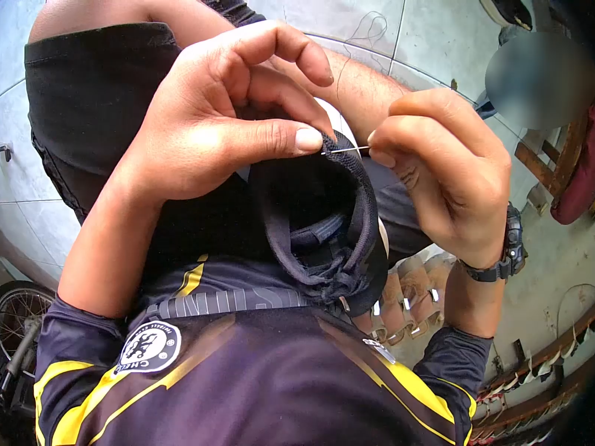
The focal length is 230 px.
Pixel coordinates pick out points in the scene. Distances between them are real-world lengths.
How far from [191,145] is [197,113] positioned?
0.054 ft

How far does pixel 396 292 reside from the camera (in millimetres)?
646

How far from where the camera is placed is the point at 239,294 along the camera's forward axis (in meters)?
0.208

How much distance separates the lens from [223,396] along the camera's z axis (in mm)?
107

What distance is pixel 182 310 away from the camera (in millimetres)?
189

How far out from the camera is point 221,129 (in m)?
0.099

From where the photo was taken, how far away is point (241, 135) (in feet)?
0.343

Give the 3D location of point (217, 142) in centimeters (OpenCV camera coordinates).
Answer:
(-3.6, -3.7, 9.5)

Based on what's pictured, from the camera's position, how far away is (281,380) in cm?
12.6

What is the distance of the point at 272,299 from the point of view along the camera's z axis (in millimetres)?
219

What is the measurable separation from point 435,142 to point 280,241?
0.132 metres

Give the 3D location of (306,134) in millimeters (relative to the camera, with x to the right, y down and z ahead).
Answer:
(6, -51, 125)

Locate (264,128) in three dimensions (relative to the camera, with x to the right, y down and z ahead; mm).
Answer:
(-17, -49, 113)

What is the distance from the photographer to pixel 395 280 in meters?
0.675

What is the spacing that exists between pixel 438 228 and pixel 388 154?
56 mm
